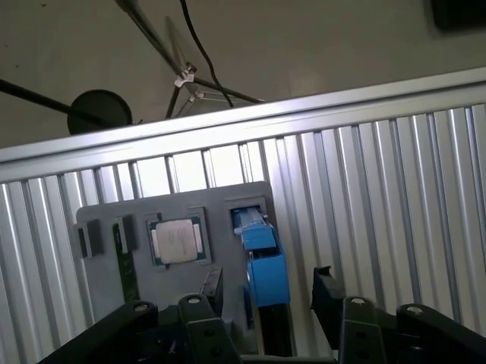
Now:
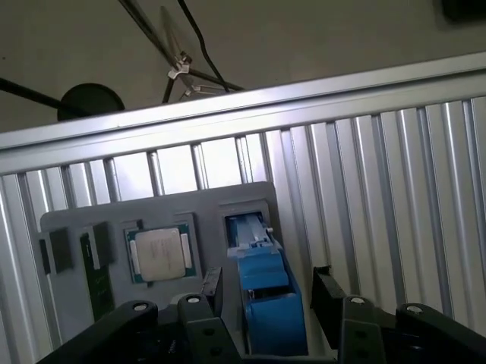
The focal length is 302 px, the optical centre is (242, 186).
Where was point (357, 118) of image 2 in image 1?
[340, 129]
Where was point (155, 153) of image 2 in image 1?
[171, 158]
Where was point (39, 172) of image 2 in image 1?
[74, 174]
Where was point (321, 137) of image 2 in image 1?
[311, 144]
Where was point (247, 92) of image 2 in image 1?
[250, 107]
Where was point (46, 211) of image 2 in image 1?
[81, 206]
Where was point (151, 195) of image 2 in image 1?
[168, 192]
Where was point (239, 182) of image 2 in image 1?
[241, 182]
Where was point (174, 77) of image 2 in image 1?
[180, 85]
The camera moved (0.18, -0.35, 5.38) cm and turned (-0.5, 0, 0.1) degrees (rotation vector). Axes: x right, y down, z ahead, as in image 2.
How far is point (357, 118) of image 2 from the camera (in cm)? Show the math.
Same point in image 1: (340, 129)
Lens distortion: small
With the camera's turn undone = (340, 129) rotated by (0.5, 0, -0.1) degrees = (340, 126)
Shift in x = 340 − 357 = -17 px
Pixels from centre = 340 − 242 = 98 px
Depth = (focal length × move right − pixels from centre × move ahead) ÷ shift = (302 × 0.18 − 98 × 5.38) ÷ (-17) = (54.36 − 527.24) ÷ (-17) = -472.88 ÷ (-17) = 27.8 cm
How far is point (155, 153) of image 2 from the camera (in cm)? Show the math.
Same point in image 1: (171, 158)
Lens distortion: small
With the camera's turn undone = (171, 158) rotated by (0.5, 0, -0.1) degrees = (171, 155)
Shift in x = 171 − 155 = 16 px
Pixels from centre = 171 − 242 = -71 px
Depth = (focal length × move right − pixels from centre × move ahead) ÷ shift = (302 × 0.18 − (-71) × 5.38) ÷ 16 = (54.36 − (-381.98)) ÷ 16 = 436.34 ÷ 16 = 27.3 cm
